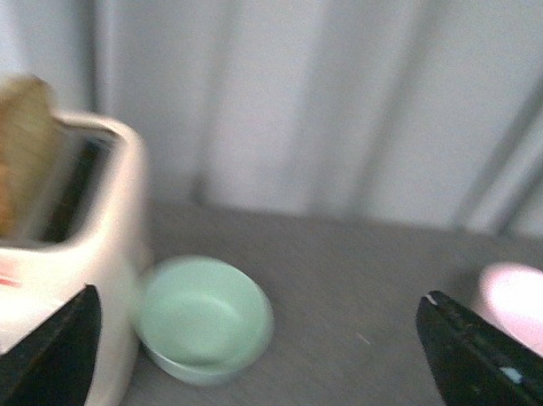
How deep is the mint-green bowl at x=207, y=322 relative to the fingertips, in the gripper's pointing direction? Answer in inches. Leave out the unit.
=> 10.0
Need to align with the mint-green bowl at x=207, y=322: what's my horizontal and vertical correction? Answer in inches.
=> left 0.6, down 9.9
